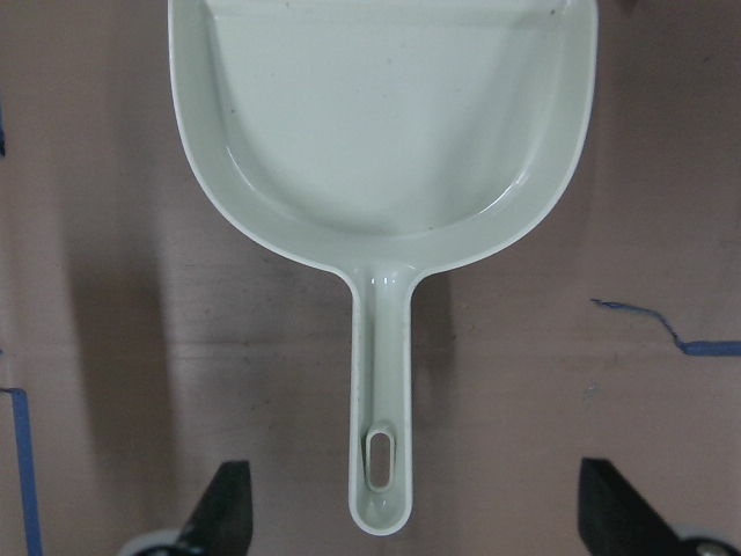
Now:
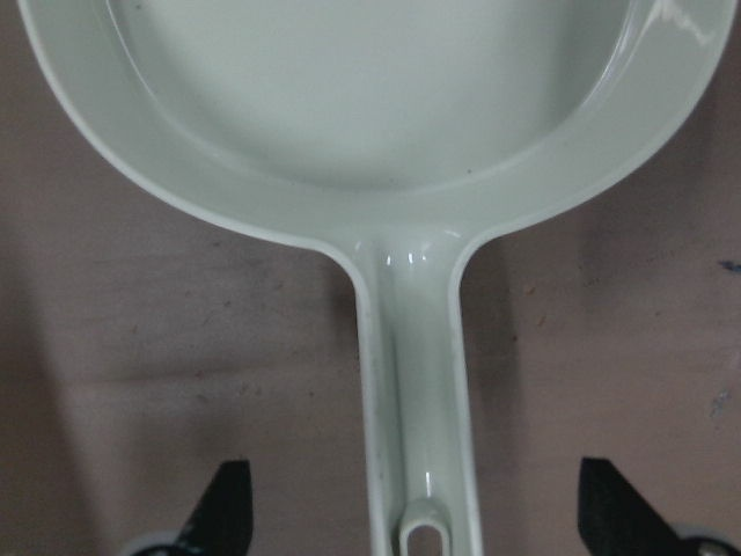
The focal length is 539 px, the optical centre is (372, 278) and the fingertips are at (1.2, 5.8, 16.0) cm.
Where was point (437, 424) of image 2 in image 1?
[393, 379]
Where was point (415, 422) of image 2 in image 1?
[381, 376]
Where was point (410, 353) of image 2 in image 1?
[381, 336]
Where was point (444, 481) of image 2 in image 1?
[394, 410]
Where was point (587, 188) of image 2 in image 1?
[499, 245]
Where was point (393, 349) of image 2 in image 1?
[371, 333]
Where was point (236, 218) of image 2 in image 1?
[281, 246]
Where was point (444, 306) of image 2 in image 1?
[401, 310]
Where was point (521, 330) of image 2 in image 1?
[458, 333]
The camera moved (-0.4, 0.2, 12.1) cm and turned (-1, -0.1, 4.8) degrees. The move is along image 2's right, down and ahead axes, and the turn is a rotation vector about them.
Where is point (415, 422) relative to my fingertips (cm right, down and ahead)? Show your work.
Match in image 1: (381, 376)
Lens distortion: small
Without the rotation = (381, 376) rotated by (1, 0.1, -4.8) degrees = (390, 365)
Disparity in y = 365 − 422 = -57 px
Pixels from centre = 365 − 278 = 87 px
Depth = (focal length × move down − pixels from centre × move ahead) / disparity = (539 × 0.2 − 87 × 12.1) / (-57) = (107.8 − 1052.7) / (-57) = -944.9 / (-57) = 16.6 cm
Right of the camera = (x − centre x) × depth / focal length = (415 − 372) × 16.6 / 539 = 1.3 cm
Down from the camera = (y − centre y) × depth / focal length = (422 − 278) × 16.6 / 539 = 4.4 cm
Offset = (right, down, depth) − fingertips = (1.3, 4.4, 16.6) − (1.2, 5.8, 16.0) = (0.1, -1.4, 0.6) cm
If I closed now, would that point be between the fingertips? maybe
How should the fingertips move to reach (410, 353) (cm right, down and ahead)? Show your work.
Match in image 1: (381, 336)
Lens distortion: small, but the point shifts too little to triangulate reliably
Depth ≈ 16.0 cm
Right of the camera = (x − centre x) × depth / focal length = (410 − 372) × 16.0 / 539 = 1.1 cm
Down from the camera = (y − centre y) × depth / focal length = (353 − 278) × 16.0 / 539 = 2.2 cm
Offset = (right, down, depth) − fingertips = (1.1, 2.2, 16.0) − (1.2, 5.8, 16.0) = (-0.1, -3.6, 0.0) cm
If I closed now, would that point be between the fingertips? no
